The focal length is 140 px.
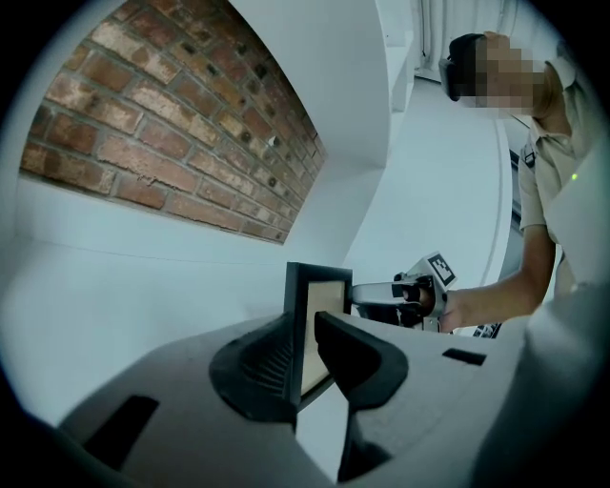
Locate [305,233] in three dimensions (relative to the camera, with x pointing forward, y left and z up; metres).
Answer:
(0.549, 0.006, 0.042)

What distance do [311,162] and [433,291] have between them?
658 mm

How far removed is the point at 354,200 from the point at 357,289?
1.263ft

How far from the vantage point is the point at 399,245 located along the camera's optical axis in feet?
1.389

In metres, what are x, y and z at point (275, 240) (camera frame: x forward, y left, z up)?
(0.664, 0.145, 0.016)

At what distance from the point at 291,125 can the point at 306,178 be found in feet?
0.830

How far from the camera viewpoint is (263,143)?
382 millimetres

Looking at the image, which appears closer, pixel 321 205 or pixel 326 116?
pixel 326 116

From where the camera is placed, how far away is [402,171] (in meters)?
0.440

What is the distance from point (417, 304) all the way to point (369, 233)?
1.065 ft

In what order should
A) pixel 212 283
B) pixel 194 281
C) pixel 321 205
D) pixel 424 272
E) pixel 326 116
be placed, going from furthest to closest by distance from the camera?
pixel 321 205 → pixel 326 116 → pixel 212 283 → pixel 194 281 → pixel 424 272

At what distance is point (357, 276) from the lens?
1.506 feet

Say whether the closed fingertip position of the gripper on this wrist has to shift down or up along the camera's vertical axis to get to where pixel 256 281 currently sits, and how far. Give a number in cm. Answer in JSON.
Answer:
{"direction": "down", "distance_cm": 4.7}

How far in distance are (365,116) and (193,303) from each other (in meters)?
0.550

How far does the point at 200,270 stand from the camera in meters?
0.271

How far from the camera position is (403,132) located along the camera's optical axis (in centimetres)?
45.0

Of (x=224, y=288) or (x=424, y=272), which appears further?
(x=224, y=288)

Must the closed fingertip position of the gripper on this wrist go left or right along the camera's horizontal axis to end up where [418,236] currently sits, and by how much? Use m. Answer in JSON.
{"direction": "right", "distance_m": 0.358}

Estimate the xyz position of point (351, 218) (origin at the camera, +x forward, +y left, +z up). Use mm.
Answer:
(486, -154, 89)

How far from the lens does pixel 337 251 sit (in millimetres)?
493

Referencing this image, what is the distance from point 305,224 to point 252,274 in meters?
0.274

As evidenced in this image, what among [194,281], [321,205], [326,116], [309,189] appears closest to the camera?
[194,281]

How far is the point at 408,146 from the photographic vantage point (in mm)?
439

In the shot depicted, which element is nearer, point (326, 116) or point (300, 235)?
point (326, 116)

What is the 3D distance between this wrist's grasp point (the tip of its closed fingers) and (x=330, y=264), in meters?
0.394

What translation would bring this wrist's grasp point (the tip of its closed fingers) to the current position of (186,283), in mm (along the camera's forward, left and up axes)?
(103, 227, -18)

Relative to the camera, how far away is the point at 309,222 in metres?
0.548
